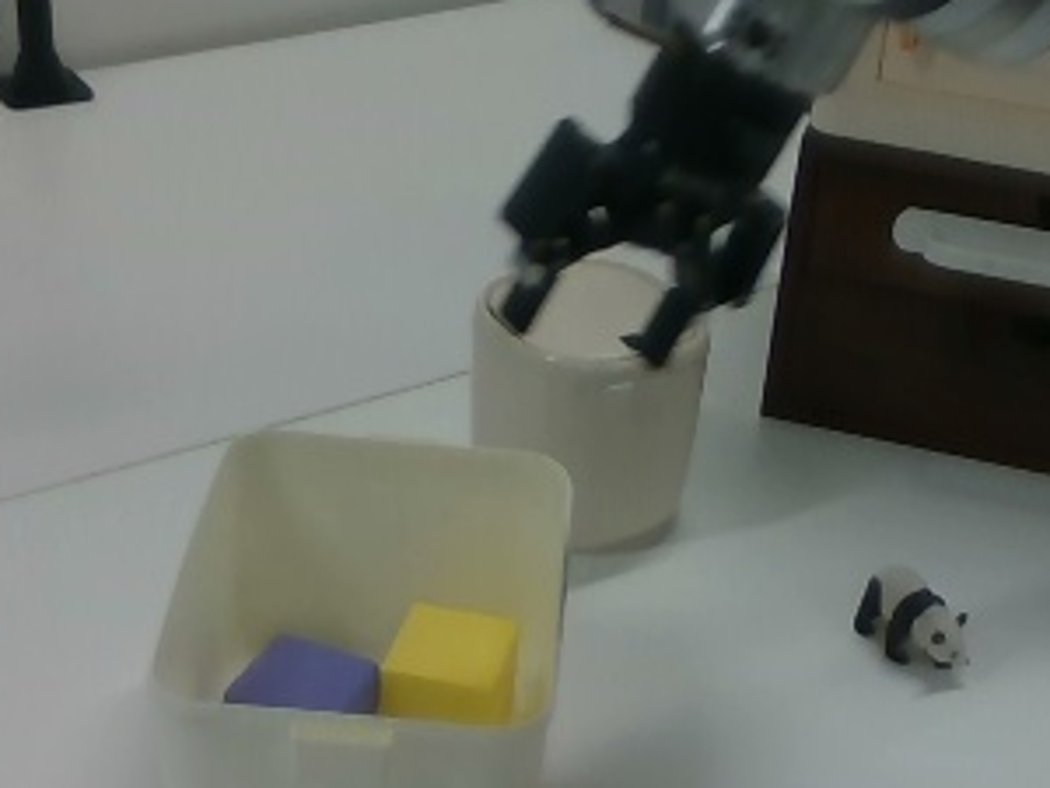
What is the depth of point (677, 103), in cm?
96.7
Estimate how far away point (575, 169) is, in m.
0.96
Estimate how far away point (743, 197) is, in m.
1.03
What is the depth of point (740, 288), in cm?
106.6
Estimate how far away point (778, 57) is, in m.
0.94
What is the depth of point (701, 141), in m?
0.97
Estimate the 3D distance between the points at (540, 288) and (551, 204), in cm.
4.7
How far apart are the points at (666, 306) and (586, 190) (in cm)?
8.8
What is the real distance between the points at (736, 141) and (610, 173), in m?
0.06
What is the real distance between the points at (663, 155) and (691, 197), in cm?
3.4
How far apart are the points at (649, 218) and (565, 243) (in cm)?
4.1
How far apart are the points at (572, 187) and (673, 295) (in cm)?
11.7
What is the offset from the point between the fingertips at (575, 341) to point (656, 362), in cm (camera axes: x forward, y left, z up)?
2.0, -4.0, -0.9
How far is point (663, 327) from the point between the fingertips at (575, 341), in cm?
4.8
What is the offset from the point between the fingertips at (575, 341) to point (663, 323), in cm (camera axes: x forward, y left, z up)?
1.9, -4.3, 1.0
